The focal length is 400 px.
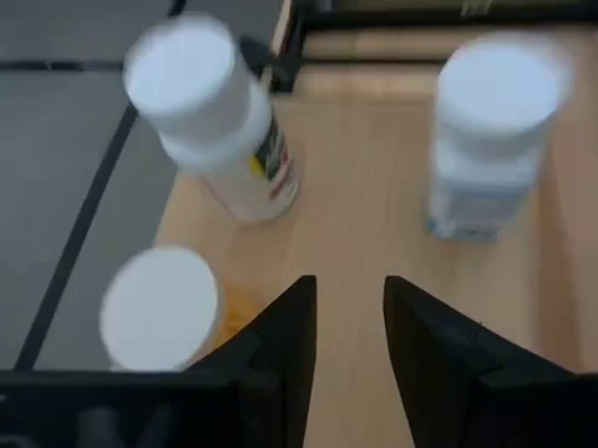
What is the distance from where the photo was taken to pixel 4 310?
1.42 meters

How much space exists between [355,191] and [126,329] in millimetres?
128

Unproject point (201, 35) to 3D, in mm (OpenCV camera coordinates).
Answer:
(-35, -68, 147)

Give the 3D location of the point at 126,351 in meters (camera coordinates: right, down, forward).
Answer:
(-0.057, 0.042, 0.136)

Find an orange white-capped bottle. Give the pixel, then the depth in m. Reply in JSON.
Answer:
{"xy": [162, 312], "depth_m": 0.138}

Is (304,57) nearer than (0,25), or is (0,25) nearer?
(304,57)

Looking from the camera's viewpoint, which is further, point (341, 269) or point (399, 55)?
point (399, 55)

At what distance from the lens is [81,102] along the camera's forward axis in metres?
1.75

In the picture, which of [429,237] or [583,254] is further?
[583,254]

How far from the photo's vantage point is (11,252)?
4.973ft

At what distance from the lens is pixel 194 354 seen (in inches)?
5.21

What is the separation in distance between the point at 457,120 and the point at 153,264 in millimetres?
114

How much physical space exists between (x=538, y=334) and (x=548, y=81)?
0.786ft

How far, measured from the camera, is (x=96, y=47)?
6.196 ft

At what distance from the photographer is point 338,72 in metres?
0.44

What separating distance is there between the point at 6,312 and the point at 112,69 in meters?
1.07

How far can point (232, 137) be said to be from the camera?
16.0cm

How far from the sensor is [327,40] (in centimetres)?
46.8
